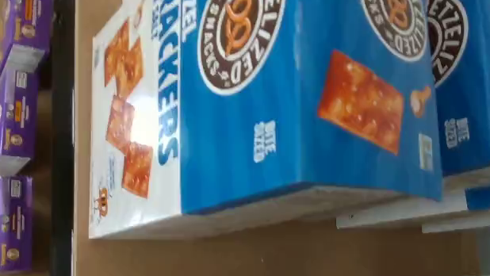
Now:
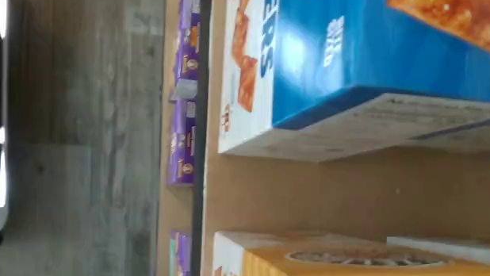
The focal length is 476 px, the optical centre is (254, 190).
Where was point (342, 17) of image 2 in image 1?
[273, 121]
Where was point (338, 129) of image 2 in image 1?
[245, 213]
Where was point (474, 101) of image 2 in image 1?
[382, 190]
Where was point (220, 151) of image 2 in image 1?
[91, 236]
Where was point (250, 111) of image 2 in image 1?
[144, 197]
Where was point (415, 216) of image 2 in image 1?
out of view
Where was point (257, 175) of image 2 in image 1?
[131, 258]
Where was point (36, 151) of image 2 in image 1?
out of view
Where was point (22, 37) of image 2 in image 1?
out of view
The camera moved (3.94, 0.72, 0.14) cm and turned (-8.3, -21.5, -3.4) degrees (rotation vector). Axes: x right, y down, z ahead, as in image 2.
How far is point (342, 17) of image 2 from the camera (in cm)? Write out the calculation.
Match in image 1: (273, 121)
Lens distortion: small
Corrected for the turn = (273, 121) rotated by (8.3, 21.5, 3.4) degrees = (475, 45)
Shift in x = 475 − 342 = 133 px
Pixels from centre = 475 − 254 = 221 px
Depth = (focal length × move right − pixels from centre × move ahead) ÷ shift = (476 × 3.94 − 221 × 0.14) ÷ 133 = (1875.44 − 30.94) ÷ 133 = 1844.5 ÷ 133 = 13.9 cm
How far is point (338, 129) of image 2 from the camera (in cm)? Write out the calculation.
Match in image 1: (245, 213)
Lens distortion: small
Corrected for the turn = (245, 213) rotated by (8.3, 21.5, 3.4) degrees = (432, 147)
Shift in x = 432 − 338 = 94 px
Pixels from centre = 432 − 254 = 178 px
Depth = (focal length × move right − pixels from centre × move ahead) ÷ shift = (476 × 3.94 − 178 × 0.14) ÷ 94 = (1875.44 − 24.92) ÷ 94 = 1850.52 ÷ 94 = 19.7 cm
